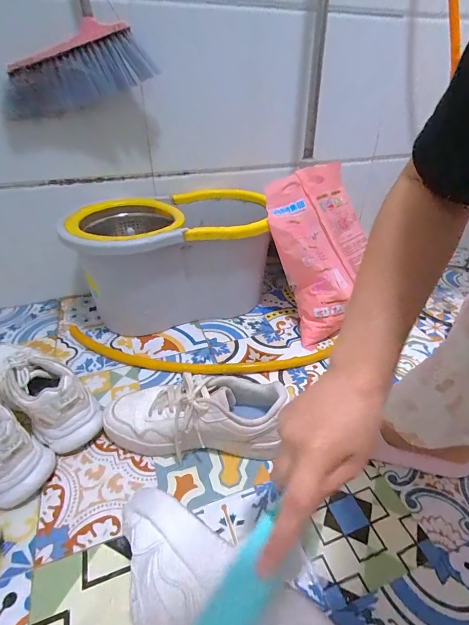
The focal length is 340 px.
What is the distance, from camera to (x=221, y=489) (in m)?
0.462

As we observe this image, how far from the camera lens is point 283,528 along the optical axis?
0.742ft

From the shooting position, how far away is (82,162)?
0.692 metres

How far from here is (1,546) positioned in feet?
1.314

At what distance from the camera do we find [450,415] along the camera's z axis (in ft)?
1.123

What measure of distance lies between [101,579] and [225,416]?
8.80 inches

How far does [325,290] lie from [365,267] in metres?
0.334

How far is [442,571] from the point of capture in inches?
15.02

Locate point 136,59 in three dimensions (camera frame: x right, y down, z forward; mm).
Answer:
(-170, -441, 588)

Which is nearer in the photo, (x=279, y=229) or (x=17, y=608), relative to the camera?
(x=17, y=608)

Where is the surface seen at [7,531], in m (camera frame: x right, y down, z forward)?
(-0.279, 0.270, 0.416)

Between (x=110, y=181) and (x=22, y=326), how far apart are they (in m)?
0.371

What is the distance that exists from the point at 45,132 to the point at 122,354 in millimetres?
441

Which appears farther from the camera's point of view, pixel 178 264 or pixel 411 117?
pixel 411 117

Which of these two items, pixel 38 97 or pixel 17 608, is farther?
pixel 38 97

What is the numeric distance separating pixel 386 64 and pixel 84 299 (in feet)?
2.980

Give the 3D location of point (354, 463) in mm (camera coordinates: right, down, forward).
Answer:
(89, 112, 251)

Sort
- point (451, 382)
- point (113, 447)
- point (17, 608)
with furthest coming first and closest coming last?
1. point (113, 447)
2. point (17, 608)
3. point (451, 382)

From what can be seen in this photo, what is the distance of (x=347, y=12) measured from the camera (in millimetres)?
663

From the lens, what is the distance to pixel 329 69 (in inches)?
27.69

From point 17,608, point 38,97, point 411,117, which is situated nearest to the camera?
point 17,608

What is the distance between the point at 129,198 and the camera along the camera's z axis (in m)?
0.740

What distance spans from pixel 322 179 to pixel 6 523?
78.3 cm
